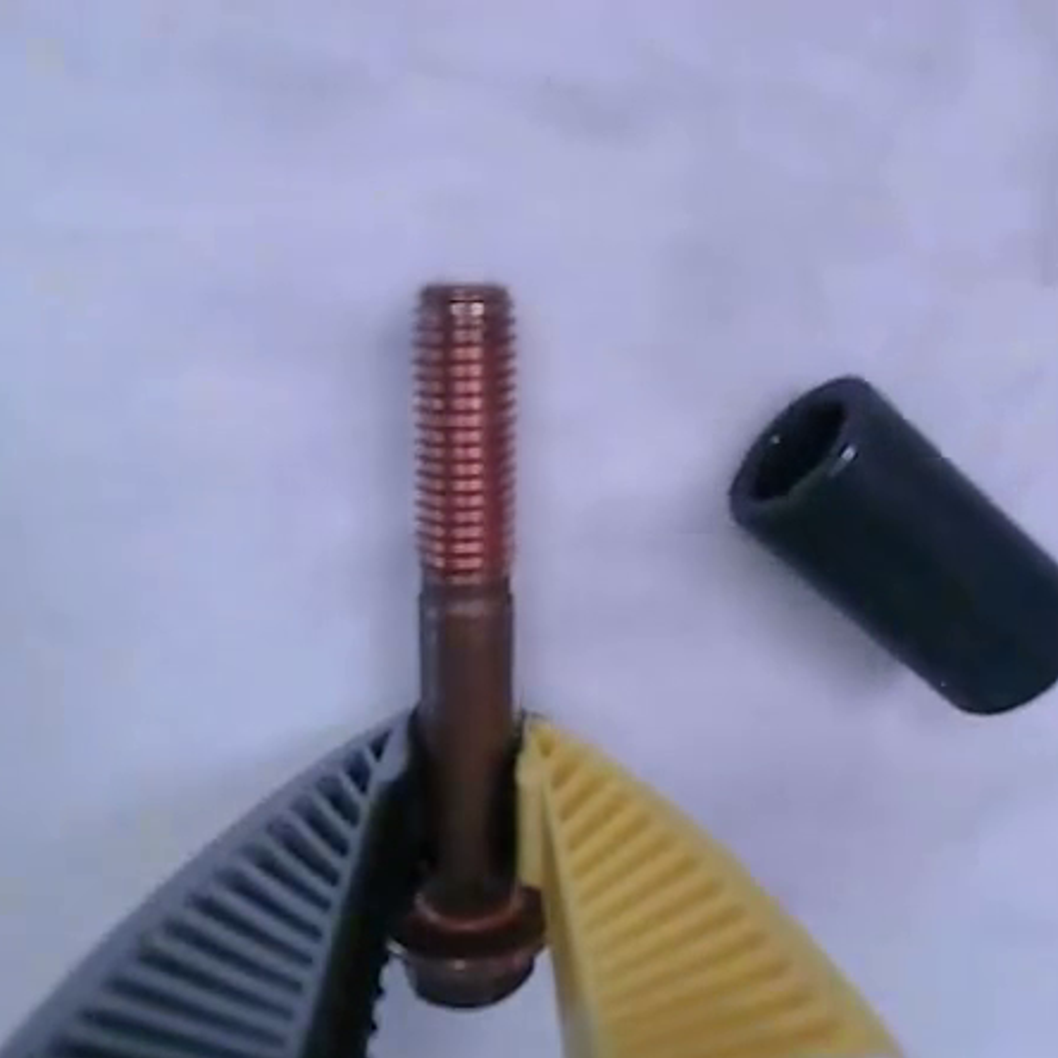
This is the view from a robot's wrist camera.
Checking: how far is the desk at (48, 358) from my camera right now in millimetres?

110

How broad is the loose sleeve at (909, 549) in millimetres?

19

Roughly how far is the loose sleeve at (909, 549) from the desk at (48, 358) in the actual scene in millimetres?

90

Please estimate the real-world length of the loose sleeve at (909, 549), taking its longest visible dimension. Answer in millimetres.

41

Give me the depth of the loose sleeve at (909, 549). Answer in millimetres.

109

